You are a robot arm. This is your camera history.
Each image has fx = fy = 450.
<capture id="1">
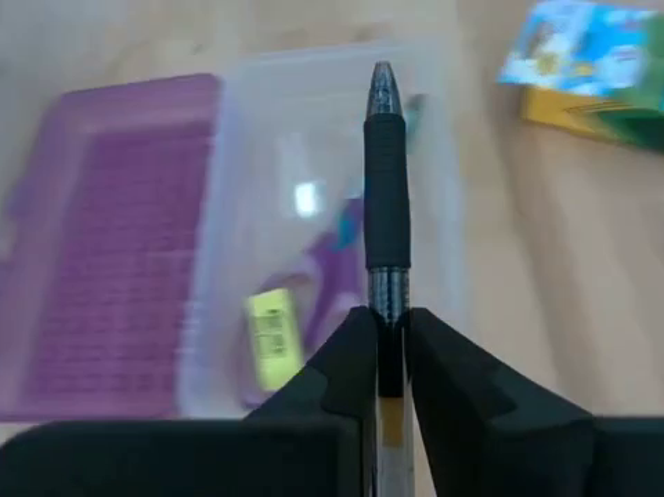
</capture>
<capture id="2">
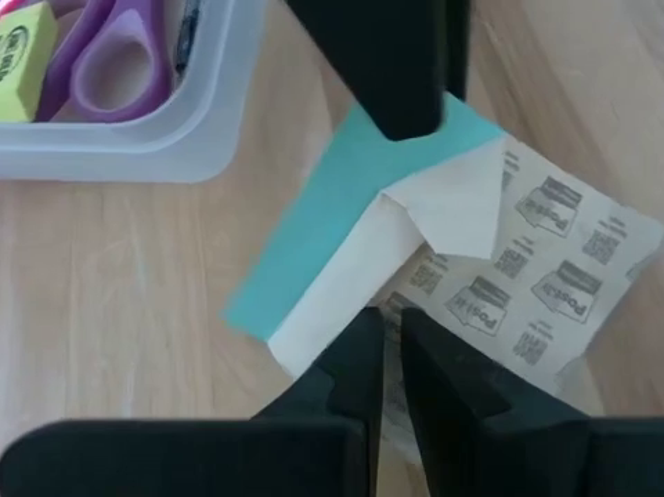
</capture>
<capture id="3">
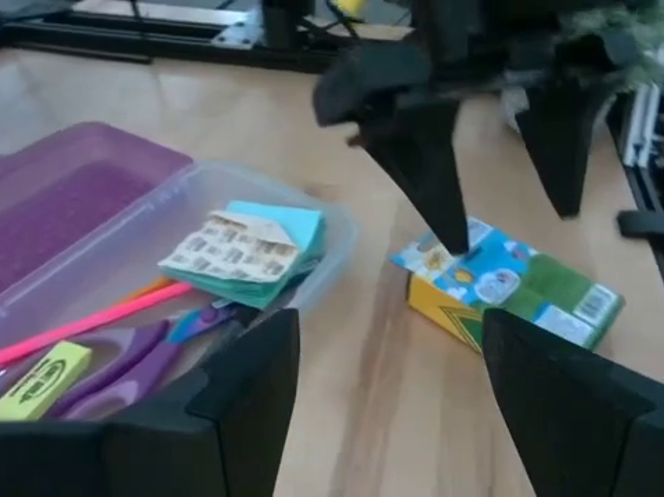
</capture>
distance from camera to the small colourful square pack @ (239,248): 27.4 cm
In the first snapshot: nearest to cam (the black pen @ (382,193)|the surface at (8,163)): The black pen @ (382,193)
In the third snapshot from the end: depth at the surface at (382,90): 11.5 cm
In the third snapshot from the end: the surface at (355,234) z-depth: 24.8 cm
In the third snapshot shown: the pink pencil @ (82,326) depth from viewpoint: 25.1 cm
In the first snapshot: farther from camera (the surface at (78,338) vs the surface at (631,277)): The surface at (78,338)
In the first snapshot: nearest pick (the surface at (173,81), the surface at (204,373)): The surface at (204,373)
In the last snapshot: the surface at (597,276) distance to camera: 28.8 cm
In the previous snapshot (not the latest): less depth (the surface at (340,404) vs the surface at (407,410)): The surface at (340,404)
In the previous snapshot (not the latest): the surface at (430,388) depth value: 7.8 cm
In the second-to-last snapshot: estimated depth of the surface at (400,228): 10.7 cm
